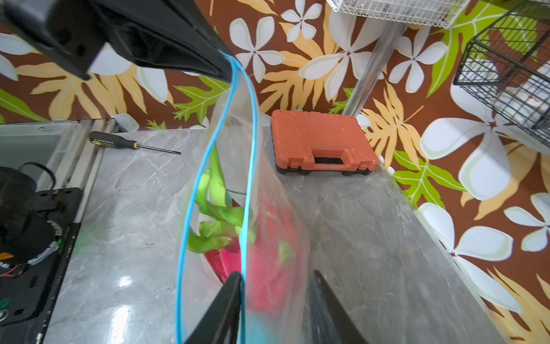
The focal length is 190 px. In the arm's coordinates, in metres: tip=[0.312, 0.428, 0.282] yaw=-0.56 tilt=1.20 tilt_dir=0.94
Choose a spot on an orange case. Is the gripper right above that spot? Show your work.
Orange case: at (316, 139)
Spot straight below the gripper: (243, 332)
Error right in the picture ≈ 0.144 m
Error up in the picture ≈ 0.371 m
Picture right, in the arm's axes = (cos(yaw), sin(yaw)) = (cos(-0.56), sin(-0.56)) = (0.847, -0.531)
Picture up, in the arm's axes = (-sin(yaw), cos(yaw)) = (0.531, 0.847)
Move = error right · picture right + error up · picture up = 0.144 · (0.847, -0.531) + 0.371 · (0.531, 0.847) = (0.319, 0.238) m
Goal = tip + move = (0.312, 0.428) + (0.319, 0.238) = (0.631, 0.666) m
Length of the move = √(0.319² + 0.238²) = 0.398 m
Lined up (within 0.02 m)? 0.398 ≥ 0.02, so no
